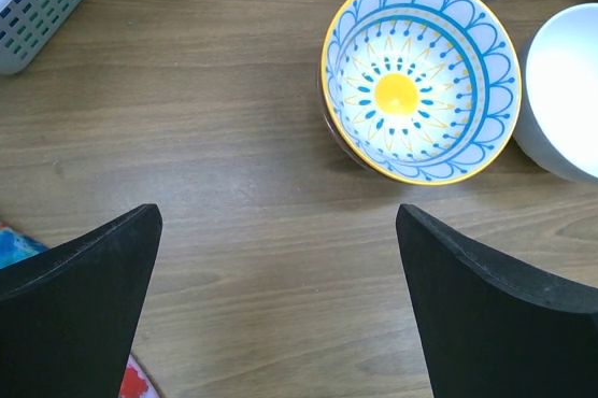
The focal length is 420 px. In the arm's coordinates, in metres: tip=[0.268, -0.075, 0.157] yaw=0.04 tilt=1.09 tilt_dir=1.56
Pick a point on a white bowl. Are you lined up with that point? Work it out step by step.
White bowl: pixel (575, 129)
Spot straight below the gripper: (265, 234)
Error right in the image ≈ 0.219 m
Error up in the image ≈ 0.072 m
Image right, in the arm's axes = (cos(yaw), sin(yaw)) = (cos(0.04), sin(0.04)) = (0.999, 0.040)
Image up, in the arm's axes = (-sin(yaw), cos(yaw)) = (-0.040, 0.999)
Move = error right * image right + error up * image up = 0.219 * (0.999, 0.040) + 0.072 * (-0.040, 0.999) = (0.216, 0.081) m
New position = tip + move = (0.268, -0.075) + (0.216, 0.081) = (0.484, 0.006) m
Distance to move = sqrt(0.216^2 + 0.081^2) = 0.231 m
Lined up (within 0.02 m)? 0.231 >= 0.02, so no
